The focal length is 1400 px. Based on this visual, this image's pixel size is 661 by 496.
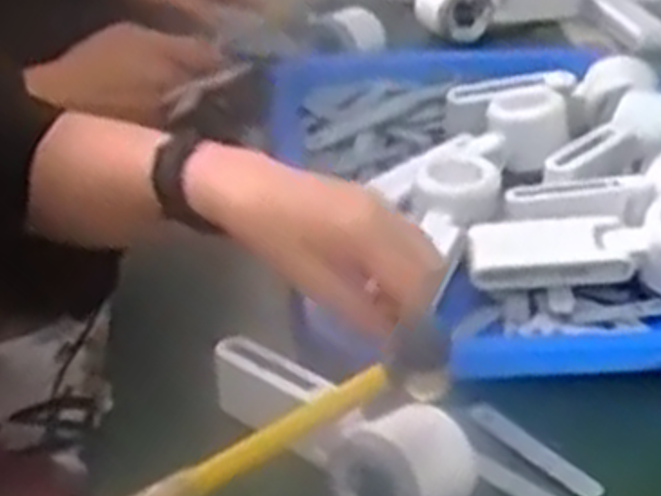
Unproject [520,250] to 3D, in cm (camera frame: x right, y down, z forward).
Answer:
(11.8, 0.2, 86.5)

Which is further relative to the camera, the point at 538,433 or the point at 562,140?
the point at 562,140

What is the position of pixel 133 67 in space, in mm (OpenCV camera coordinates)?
(-134, -122, 961)

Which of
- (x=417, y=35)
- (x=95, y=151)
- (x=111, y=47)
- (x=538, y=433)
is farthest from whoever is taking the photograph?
(x=417, y=35)

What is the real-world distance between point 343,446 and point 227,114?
0.673 feet

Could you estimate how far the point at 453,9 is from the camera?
124.6cm

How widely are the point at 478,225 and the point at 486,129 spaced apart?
0.122 m

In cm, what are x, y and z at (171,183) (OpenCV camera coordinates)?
(-8.5, -3.4, 75.5)

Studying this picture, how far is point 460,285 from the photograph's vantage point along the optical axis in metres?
0.870

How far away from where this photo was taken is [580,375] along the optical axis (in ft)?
2.584

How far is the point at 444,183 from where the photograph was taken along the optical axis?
3.022 ft

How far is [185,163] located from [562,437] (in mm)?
251

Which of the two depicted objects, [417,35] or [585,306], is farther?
[417,35]

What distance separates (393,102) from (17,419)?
46.1cm

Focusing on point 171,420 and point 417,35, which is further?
point 417,35

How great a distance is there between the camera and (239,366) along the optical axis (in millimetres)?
755

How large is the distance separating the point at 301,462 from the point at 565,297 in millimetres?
243

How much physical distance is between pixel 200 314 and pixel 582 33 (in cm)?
57.1

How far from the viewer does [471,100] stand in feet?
3.383

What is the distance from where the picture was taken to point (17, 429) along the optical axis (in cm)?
128.6

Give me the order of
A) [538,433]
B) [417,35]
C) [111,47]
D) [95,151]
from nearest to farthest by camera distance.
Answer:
[538,433], [95,151], [111,47], [417,35]

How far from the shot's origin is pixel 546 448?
0.736 metres

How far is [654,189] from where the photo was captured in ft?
2.935
